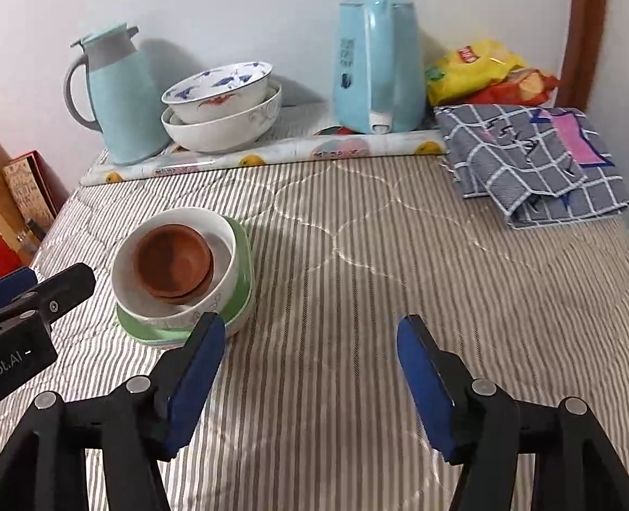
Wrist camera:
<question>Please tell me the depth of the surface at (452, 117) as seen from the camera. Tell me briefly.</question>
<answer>About 38.6 cm.</answer>
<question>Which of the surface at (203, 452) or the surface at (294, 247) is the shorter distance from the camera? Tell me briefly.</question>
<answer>Looks like the surface at (203, 452).</answer>
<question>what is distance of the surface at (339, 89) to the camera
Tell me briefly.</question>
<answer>45.6 cm, roughly.</answer>
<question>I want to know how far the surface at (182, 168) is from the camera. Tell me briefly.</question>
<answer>Depth: 46.9 cm.</answer>
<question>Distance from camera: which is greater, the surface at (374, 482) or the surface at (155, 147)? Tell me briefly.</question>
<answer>The surface at (155, 147) is farther.</answer>
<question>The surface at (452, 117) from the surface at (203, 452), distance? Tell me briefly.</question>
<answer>Approximately 46.5 cm.</answer>
